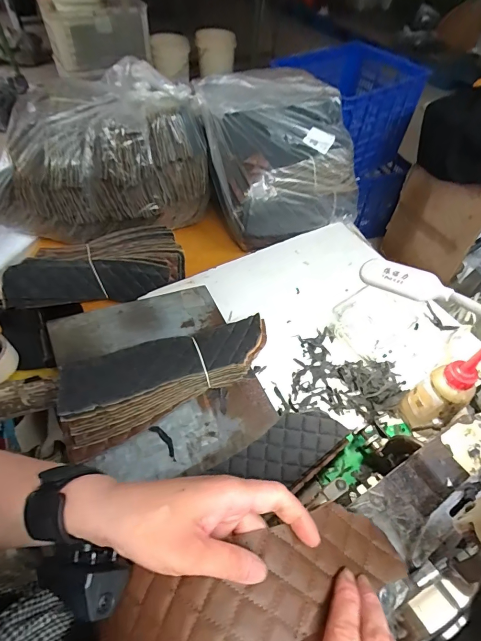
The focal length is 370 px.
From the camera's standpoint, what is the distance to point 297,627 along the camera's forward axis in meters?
0.23

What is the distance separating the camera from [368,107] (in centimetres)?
145.9

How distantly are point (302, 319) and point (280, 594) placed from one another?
429 millimetres

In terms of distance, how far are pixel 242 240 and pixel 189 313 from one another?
9.03 inches

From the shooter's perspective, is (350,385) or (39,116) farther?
(39,116)

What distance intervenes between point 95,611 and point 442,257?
1634mm

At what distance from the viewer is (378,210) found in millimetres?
1867

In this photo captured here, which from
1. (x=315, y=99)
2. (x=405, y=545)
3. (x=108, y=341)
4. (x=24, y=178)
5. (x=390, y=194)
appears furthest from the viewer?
(x=390, y=194)

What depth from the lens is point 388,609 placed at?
0.873 feet

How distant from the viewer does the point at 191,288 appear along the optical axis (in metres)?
0.64

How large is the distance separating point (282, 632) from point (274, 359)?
36.8cm

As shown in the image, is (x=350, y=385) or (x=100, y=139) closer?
(x=350, y=385)

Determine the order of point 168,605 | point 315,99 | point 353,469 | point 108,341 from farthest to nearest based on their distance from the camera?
point 315,99 → point 108,341 → point 353,469 → point 168,605

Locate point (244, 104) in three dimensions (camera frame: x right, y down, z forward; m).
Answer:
(0.008, -0.381, 0.690)

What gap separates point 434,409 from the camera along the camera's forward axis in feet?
1.48

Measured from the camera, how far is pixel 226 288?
2.164ft

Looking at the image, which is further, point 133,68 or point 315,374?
point 133,68

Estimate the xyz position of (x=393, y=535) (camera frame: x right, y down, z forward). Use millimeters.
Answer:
(126, 176, 292)

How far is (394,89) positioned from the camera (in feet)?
4.97

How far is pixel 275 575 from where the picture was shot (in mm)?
240

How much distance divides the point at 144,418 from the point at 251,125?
1.877 feet

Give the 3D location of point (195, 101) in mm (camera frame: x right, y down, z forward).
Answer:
(-86, -425, 762)

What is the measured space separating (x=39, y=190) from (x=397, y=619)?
76.9cm
